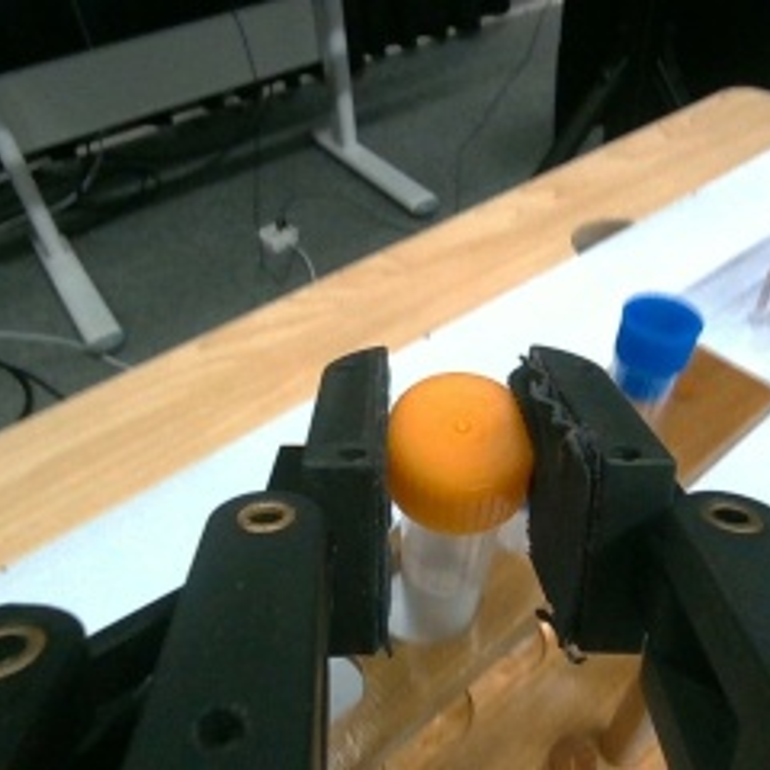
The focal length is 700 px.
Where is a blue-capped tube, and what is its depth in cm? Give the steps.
Position in the image: (652, 344)
Edges: (618, 336), (684, 369)
Span in the image = sqrt((684 - 618)**2 + (369 - 336)**2) = 74 px
Actual span ~ 1.5 cm
Distance from the camera = focal length * actual span / span in the image = 700 * 1.5 / 74 = 14.2 cm
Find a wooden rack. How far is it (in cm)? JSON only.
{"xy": [514, 707], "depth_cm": 19.2}
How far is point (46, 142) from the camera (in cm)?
141.1
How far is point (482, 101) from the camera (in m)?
1.962
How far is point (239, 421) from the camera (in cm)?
32.6
